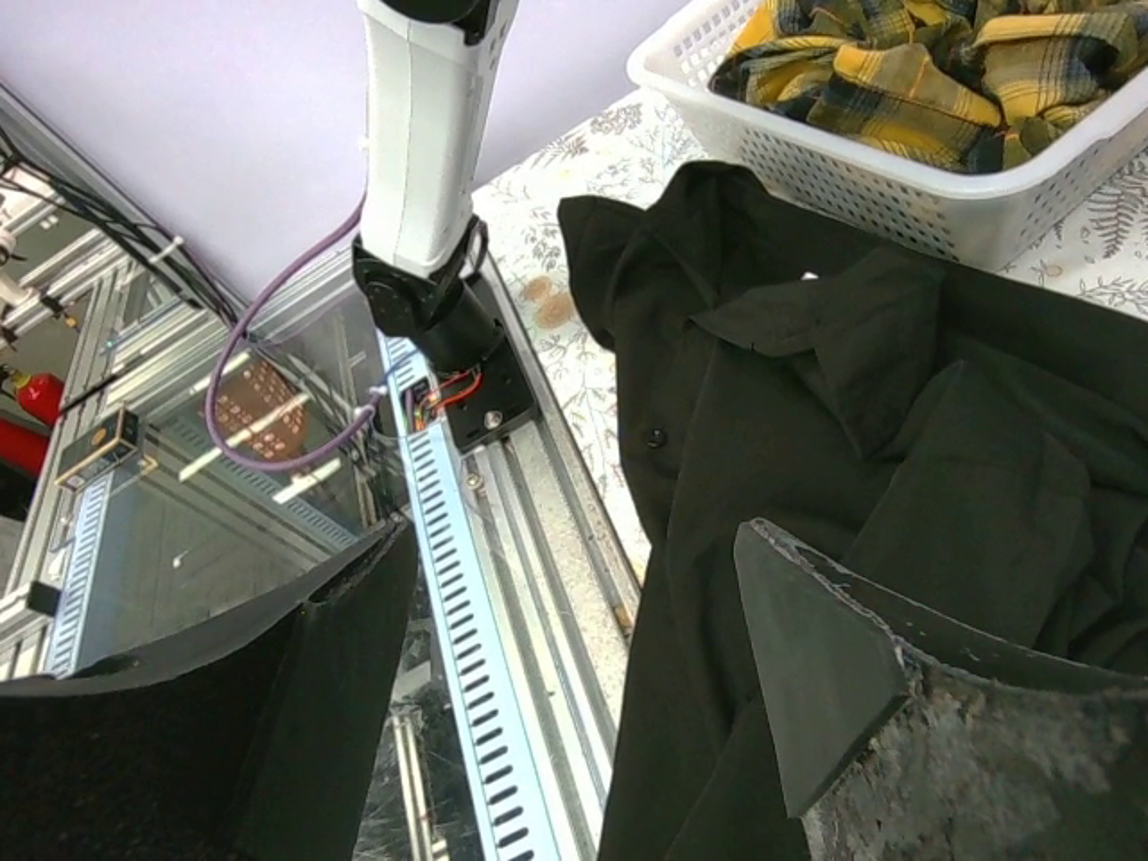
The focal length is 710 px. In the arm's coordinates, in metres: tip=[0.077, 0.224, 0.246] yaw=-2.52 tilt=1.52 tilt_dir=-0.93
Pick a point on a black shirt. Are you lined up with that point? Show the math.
Black shirt: at (926, 417)
Going straight down, the gripper lands at: (797, 763)
Gap right in the image ~ 0.092 m
Gap up in the image ~ 0.116 m
Image right, in the arm's axes = (cos(yaw), sin(yaw)) = (cos(-2.52), sin(-2.52)) = (-0.813, -0.582)
Image up, in the arm's axes = (-sin(yaw), cos(yaw)) = (0.582, -0.813)
Move = gap right * image right + gap up * image up = 0.092 * (-0.813, -0.582) + 0.116 * (0.582, -0.813) = (-0.007, -0.148) m
Target = tip + move = (0.077, 0.224) + (-0.007, -0.148) = (0.070, 0.076) m
Length of the move = sqrt((-0.007)**2 + (-0.148)**2) = 0.148 m
Lined up (within 0.02 m)? 0.148 >= 0.02, so no
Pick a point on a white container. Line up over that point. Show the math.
White container: at (978, 219)
Going straight down, the gripper lands at: (797, 763)
Gap right in the image ~ 0.151 m
Gap up in the image ~ 0.238 m
Image right, in the arm's axes = (cos(yaw), sin(yaw)) = (cos(-2.52), sin(-2.52)) = (-0.813, -0.582)
Image up, in the arm's axes = (-sin(yaw), cos(yaw)) = (0.582, -0.813)
Move = gap right * image right + gap up * image up = 0.151 * (-0.813, -0.582) + 0.238 * (0.582, -0.813) = (0.016, -0.281) m
Target = tip + move = (0.077, 0.224) + (0.016, -0.281) = (0.093, -0.057) m
Length of the move = sqrt(0.016**2 + (-0.281)**2) = 0.281 m
Already lined up (within 0.02 m)? 0.281 >= 0.02, so no
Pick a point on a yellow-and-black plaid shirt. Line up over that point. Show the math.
Yellow-and-black plaid shirt: at (955, 85)
Going straight down, the gripper lands at: (797, 763)
Gap right in the image ~ 0.164 m
Gap up in the image ~ 0.318 m
Image right, in the arm's axes = (cos(yaw), sin(yaw)) = (cos(-2.52), sin(-2.52)) = (-0.813, -0.582)
Image up, in the arm's axes = (-sin(yaw), cos(yaw)) = (0.582, -0.813)
Move = gap right * image right + gap up * image up = 0.164 * (-0.813, -0.582) + 0.318 * (0.582, -0.813) = (0.052, -0.354) m
Target = tip + move = (0.077, 0.224) + (0.052, -0.354) = (0.129, -0.130) m
Length of the move = sqrt(0.052**2 + (-0.354)**2) = 0.358 m
Already lined up (within 0.02 m)? 0.358 >= 0.02, so no
